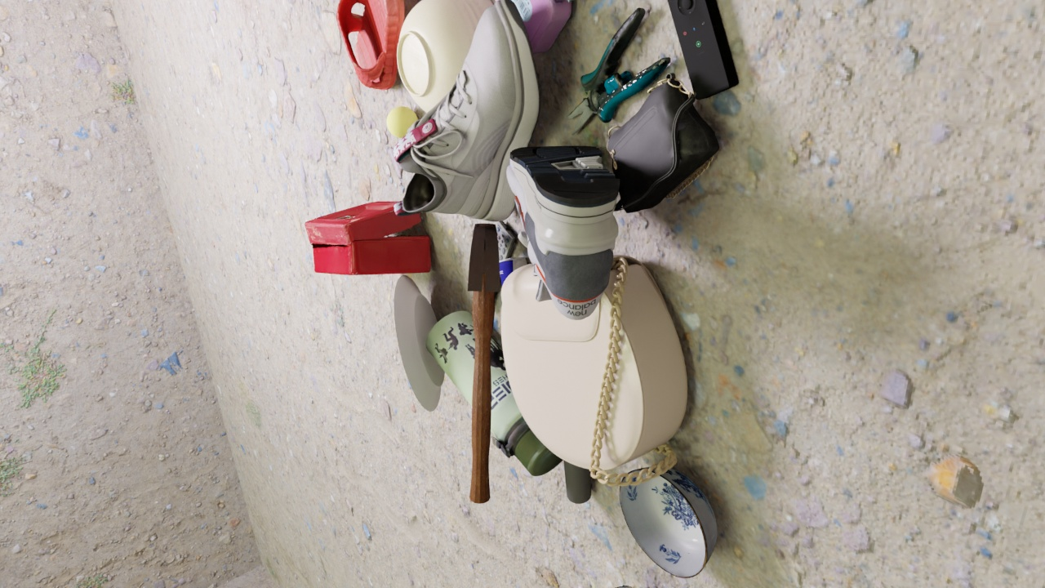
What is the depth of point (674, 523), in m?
0.723
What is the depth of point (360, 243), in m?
1.004
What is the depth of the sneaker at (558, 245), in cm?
64.8
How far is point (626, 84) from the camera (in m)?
0.645
